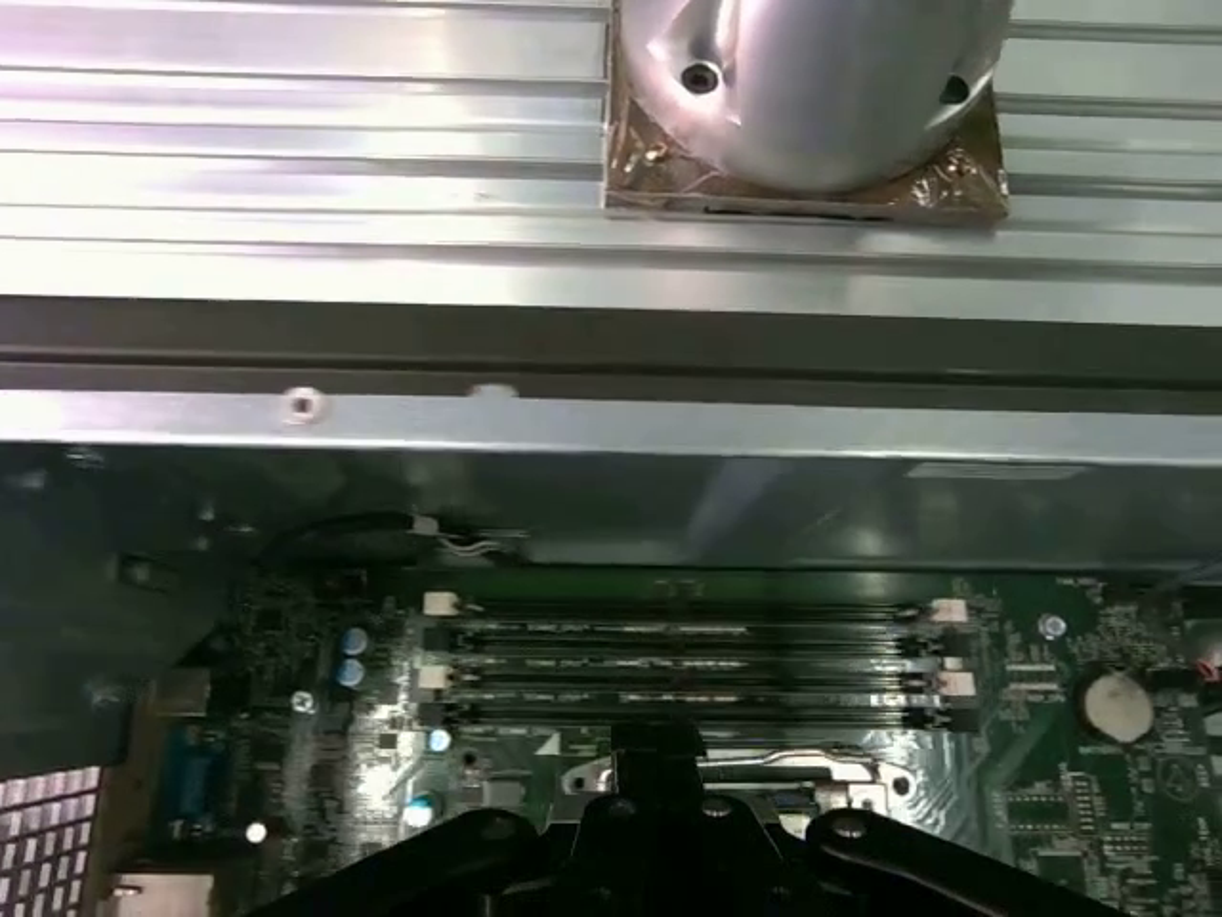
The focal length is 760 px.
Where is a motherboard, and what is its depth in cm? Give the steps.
Location: (1020, 717)
Opposite edges: (171, 737), (1209, 741)
Size in pixels = sqrt((1209 - 171)^2 + (741 - 737)^2) = 1038 px
Actual size ≈ 31.2 cm
Depth = focal length * actual size / size in pixels = 760 * 31.2 / 1038 = 22.8 cm
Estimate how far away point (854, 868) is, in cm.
10.3
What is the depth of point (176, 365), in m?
0.094
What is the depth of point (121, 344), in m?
0.093
